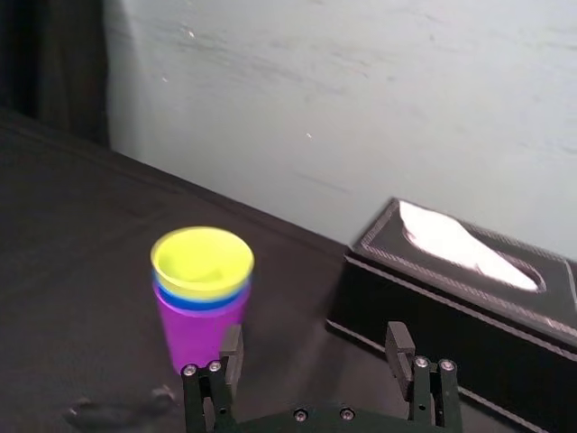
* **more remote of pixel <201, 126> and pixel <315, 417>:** pixel <201, 126>
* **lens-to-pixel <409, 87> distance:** 23.0 inches
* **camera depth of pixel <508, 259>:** 12.0 inches
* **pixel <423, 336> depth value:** 11.0 inches
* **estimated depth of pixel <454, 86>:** 21.7 inches
